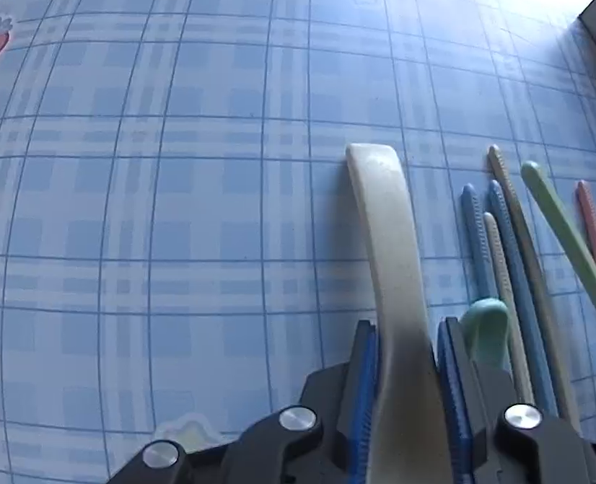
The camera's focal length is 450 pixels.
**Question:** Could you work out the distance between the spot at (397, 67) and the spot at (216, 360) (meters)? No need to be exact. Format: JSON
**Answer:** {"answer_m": 0.13}

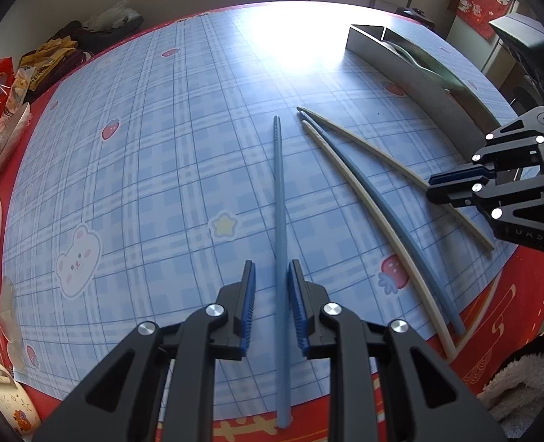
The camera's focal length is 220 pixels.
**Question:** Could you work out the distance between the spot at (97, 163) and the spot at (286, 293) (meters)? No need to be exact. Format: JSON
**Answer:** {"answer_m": 0.21}

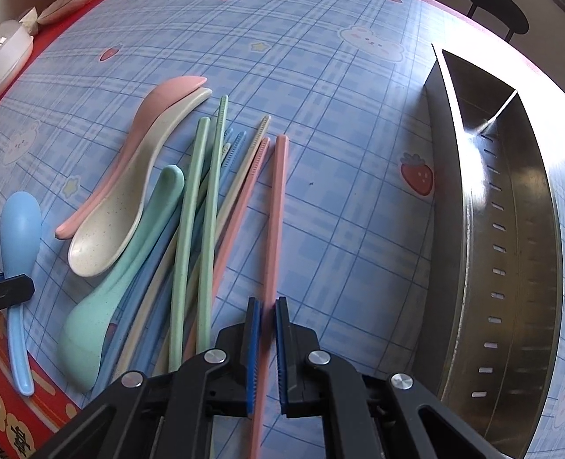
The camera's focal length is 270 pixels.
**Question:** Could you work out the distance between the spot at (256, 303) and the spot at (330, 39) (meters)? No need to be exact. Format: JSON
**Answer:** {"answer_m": 0.23}

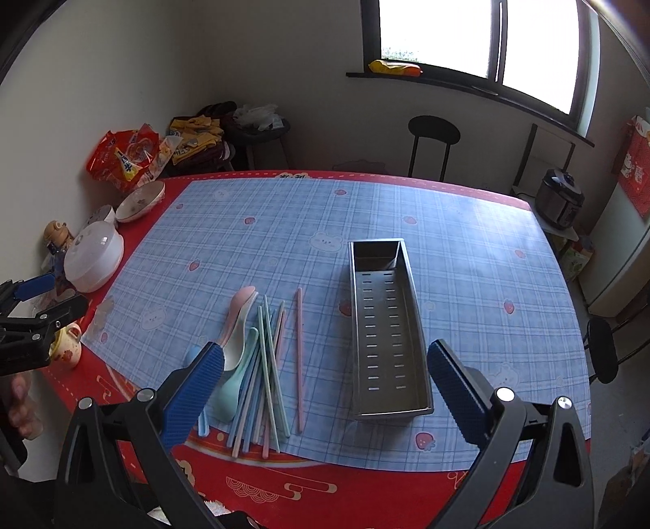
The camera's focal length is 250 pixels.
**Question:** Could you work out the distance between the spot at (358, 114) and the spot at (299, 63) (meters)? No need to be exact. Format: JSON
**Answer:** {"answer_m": 0.41}

